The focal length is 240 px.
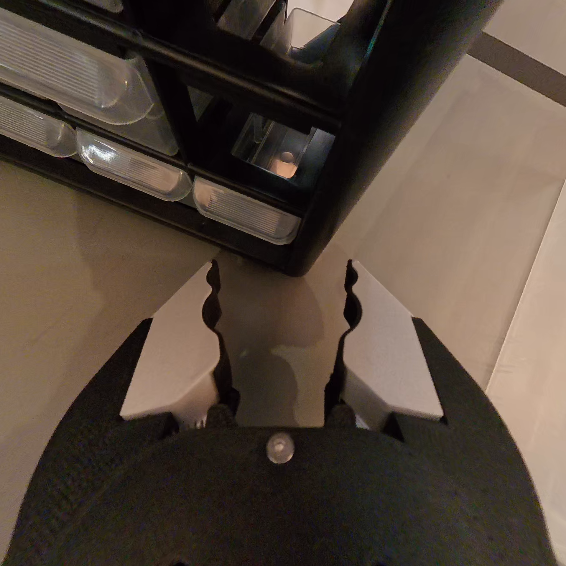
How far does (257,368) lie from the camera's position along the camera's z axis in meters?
0.15

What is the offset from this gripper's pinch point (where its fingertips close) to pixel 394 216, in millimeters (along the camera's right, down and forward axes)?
(90, -39, 39)

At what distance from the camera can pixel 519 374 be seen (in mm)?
169

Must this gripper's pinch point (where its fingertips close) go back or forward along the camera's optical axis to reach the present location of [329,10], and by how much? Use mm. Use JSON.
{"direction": "forward", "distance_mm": 85}

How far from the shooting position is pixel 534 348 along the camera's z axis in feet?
0.57

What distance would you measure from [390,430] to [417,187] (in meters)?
0.20

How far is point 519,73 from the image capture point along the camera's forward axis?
0.25m

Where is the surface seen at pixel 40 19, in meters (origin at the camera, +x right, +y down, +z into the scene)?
(-0.068, -0.074, 0.067)

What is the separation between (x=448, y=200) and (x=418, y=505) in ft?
0.74

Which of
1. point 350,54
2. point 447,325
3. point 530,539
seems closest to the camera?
point 530,539

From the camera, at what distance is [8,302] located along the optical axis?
14.5 centimetres

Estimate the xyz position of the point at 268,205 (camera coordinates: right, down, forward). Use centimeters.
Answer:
(-0.7, -3.7, 11.2)

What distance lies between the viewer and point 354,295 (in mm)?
101

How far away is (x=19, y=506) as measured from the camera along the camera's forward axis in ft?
0.40

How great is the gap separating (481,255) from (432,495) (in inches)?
8.16

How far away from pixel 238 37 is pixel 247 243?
0.10 m

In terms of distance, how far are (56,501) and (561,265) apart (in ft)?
1.03

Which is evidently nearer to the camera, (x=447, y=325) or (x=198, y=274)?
(x=198, y=274)

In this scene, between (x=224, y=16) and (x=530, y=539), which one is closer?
(x=530, y=539)

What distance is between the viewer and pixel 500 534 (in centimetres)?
4.1

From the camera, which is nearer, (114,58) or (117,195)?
(114,58)

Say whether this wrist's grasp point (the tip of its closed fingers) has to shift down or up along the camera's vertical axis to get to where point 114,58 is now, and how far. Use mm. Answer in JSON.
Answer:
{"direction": "up", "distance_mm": 51}

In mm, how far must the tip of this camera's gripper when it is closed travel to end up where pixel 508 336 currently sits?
176

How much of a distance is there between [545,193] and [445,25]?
10.83 inches

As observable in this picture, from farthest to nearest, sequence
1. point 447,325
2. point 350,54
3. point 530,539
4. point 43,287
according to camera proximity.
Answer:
1. point 447,325
2. point 43,287
3. point 350,54
4. point 530,539

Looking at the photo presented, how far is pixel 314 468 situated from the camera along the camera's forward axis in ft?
0.15

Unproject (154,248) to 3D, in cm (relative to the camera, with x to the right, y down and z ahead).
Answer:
(-8.8, -2.4, 16.3)
